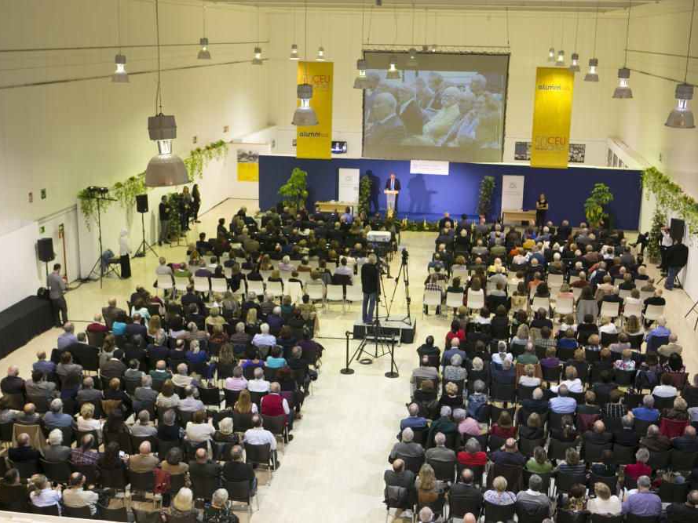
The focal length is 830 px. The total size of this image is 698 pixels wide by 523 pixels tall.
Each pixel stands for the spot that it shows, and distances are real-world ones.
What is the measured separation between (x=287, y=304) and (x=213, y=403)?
11.9 ft

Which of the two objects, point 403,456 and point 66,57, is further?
point 66,57

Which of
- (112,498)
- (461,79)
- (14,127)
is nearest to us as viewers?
(112,498)

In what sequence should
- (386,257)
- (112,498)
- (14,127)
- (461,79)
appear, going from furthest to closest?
(461,79), (386,257), (14,127), (112,498)

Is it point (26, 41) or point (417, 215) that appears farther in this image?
point (417, 215)

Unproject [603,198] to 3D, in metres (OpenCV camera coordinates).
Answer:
(8.06, -1.99, 26.39)

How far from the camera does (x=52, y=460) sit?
10029mm

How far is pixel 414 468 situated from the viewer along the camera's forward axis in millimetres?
10186

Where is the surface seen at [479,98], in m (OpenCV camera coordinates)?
(4.36, -5.46, 27.87)

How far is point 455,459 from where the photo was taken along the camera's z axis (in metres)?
10.2

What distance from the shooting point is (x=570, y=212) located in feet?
91.2

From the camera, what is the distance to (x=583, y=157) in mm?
32612

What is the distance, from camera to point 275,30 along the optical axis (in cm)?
3329

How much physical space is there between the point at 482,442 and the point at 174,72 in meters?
17.8

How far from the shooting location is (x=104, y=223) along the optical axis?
20.5 m

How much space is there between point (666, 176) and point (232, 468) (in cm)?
1783

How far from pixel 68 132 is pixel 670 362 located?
1363 cm

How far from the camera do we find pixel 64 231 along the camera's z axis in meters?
18.9

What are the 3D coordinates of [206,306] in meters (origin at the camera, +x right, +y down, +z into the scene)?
(-3.01, 0.96, 17.64)

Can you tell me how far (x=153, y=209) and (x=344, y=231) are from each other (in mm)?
5698

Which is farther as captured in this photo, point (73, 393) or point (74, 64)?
point (74, 64)

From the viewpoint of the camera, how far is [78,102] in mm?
19243

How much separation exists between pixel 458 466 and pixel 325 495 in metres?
1.84
